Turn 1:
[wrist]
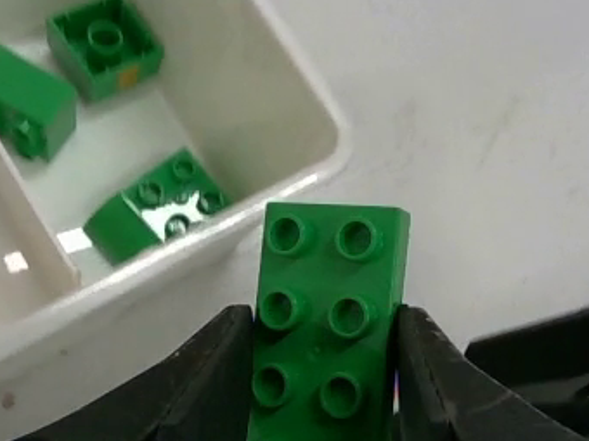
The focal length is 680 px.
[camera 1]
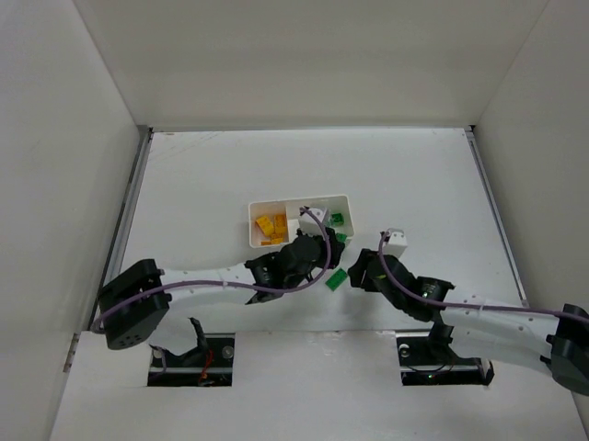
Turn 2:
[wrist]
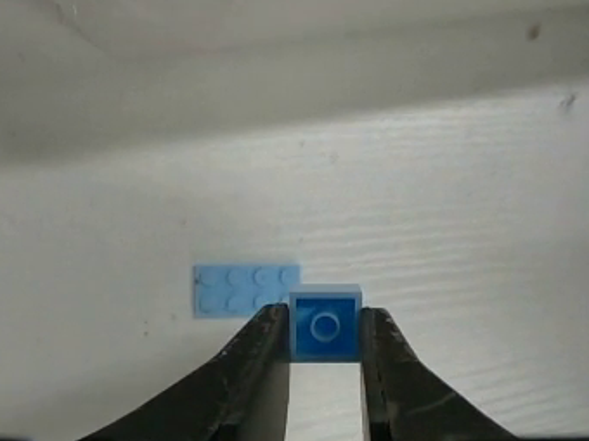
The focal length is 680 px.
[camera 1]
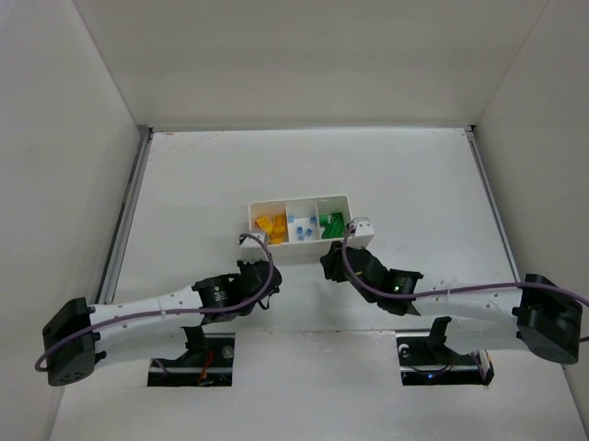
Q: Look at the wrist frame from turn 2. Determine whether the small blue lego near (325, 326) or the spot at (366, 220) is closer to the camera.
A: Going with the small blue lego near (325, 326).
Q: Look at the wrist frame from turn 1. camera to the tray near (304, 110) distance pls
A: About 22.5 centimeters from the camera.
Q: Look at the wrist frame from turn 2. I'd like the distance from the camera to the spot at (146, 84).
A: Close to 20.7 centimeters.
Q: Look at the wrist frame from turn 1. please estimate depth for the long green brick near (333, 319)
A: 13.5 centimeters from the camera.
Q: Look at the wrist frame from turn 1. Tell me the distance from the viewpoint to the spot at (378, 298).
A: Close to 13.7 centimeters.
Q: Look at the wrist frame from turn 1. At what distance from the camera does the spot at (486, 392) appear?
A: The depth is 9.1 centimeters.
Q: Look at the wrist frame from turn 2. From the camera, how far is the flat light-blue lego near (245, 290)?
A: Looks like 20.7 centimeters.
